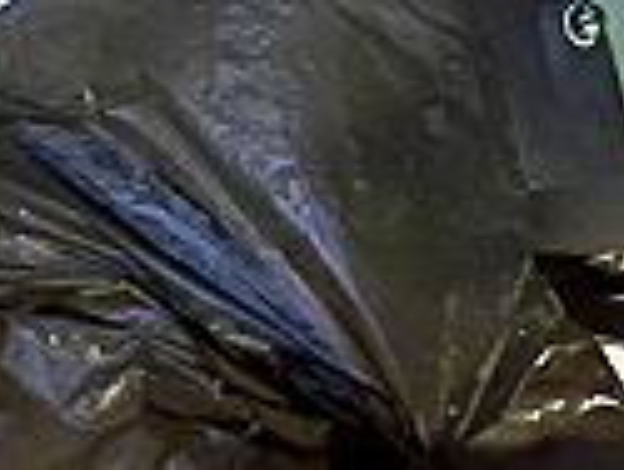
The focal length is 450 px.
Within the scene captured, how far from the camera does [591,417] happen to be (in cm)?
13.1

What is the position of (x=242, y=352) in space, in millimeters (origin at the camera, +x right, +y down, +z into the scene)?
(-21, 35, 136)

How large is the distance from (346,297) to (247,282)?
30 millimetres

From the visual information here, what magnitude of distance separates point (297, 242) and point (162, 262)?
0.04 meters

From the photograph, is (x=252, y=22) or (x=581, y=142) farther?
(x=581, y=142)

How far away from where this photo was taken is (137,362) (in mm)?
131

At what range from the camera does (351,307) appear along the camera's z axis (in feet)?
0.38

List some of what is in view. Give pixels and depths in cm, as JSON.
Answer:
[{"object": "black trash bag", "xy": [237, 212], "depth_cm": 12.3}]

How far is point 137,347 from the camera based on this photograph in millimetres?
133

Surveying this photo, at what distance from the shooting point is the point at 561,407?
13.0 cm

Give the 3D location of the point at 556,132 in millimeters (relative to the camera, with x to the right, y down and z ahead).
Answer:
(265, -111, 502)

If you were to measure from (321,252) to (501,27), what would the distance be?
50.0 centimetres

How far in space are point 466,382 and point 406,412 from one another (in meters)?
0.02

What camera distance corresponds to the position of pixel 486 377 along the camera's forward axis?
128 mm

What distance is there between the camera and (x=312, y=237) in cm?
11.9

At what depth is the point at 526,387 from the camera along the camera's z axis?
130mm
